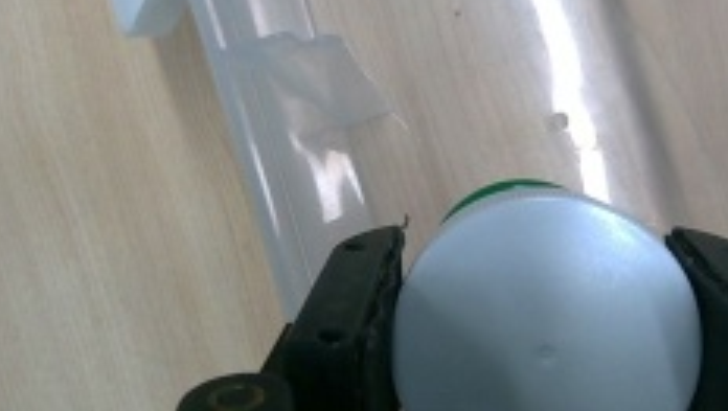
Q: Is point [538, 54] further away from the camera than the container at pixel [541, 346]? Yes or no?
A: Yes
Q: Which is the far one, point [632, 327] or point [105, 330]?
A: Point [105, 330]
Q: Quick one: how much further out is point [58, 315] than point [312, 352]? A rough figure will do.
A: 17 cm
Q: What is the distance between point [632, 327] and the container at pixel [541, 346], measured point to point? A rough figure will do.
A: 1 cm
